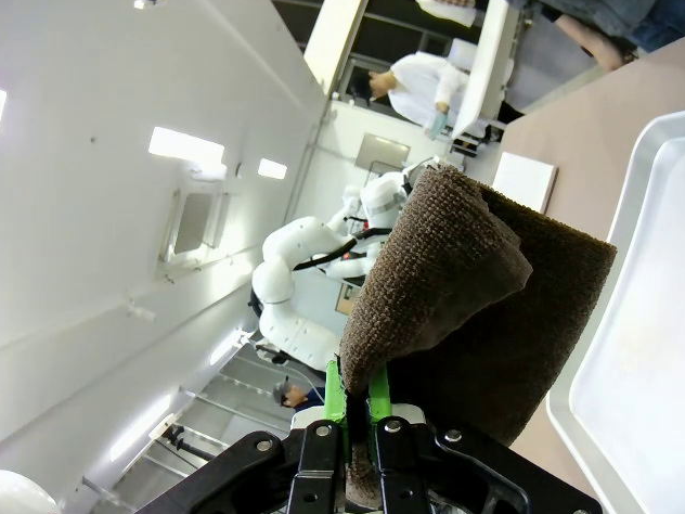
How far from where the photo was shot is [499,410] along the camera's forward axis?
141 millimetres

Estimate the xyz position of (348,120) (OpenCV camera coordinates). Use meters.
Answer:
(0.093, -2.117, 5.943)

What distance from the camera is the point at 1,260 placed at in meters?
1.323

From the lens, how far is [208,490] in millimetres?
81

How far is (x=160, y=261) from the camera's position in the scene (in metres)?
2.807

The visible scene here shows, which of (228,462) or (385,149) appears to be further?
(385,149)

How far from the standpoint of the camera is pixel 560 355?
0.449 ft

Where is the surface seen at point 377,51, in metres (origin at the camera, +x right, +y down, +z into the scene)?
(0.558, -3.263, 5.719)

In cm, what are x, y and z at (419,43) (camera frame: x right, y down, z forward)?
(123.0, -339.7, 562.4)

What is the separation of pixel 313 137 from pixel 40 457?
17.761ft

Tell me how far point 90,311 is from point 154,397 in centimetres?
143.4

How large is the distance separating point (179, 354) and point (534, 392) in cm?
382.0

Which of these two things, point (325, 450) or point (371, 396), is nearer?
point (325, 450)

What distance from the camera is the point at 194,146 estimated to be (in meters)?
2.809

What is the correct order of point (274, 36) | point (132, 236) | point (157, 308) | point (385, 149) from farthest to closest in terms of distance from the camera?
point (385, 149), point (274, 36), point (157, 308), point (132, 236)

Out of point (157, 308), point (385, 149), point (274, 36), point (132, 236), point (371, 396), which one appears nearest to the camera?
point (371, 396)

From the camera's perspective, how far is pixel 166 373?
3.314 m

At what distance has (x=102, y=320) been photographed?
2228mm

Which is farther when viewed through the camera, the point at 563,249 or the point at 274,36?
the point at 274,36

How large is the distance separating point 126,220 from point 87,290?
20.08 inches

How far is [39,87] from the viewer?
1265 millimetres

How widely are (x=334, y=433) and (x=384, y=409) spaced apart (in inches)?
0.73

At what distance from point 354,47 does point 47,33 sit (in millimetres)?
5351
